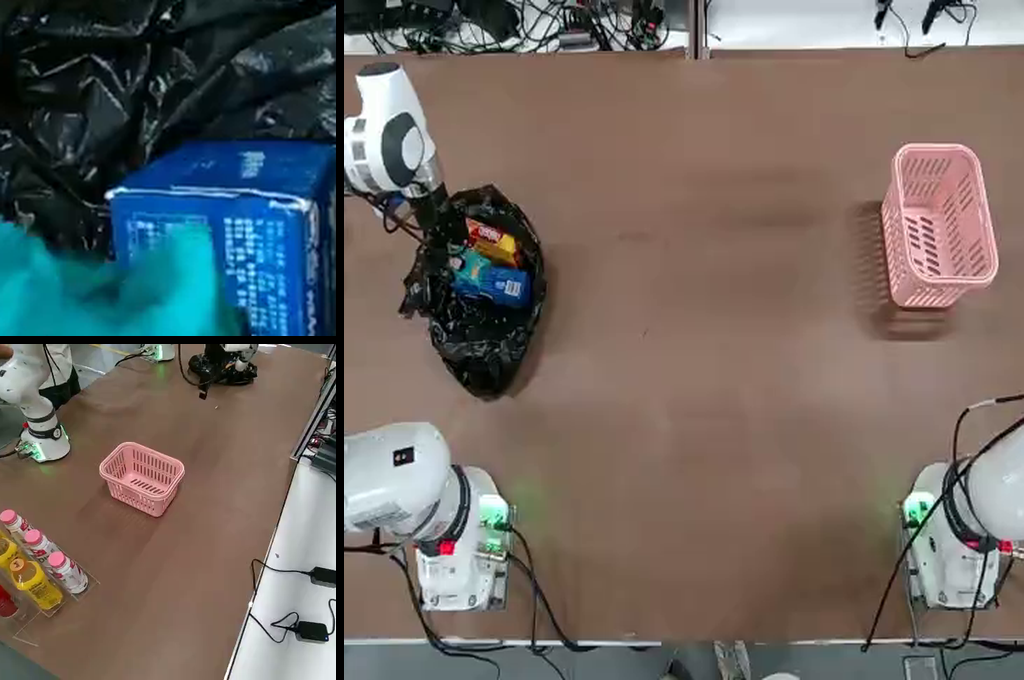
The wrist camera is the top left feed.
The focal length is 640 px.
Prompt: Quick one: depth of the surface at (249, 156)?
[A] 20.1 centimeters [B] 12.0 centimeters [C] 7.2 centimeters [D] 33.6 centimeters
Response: A

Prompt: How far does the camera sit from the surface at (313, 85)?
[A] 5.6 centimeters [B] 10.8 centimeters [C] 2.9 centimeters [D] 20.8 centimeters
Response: D

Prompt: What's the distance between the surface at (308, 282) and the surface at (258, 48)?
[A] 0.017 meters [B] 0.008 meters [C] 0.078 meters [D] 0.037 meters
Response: C

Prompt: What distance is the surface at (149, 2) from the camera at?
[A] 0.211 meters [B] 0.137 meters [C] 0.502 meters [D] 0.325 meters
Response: A

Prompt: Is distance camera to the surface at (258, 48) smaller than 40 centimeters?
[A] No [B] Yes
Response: B

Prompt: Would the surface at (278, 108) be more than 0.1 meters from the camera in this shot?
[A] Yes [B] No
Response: A

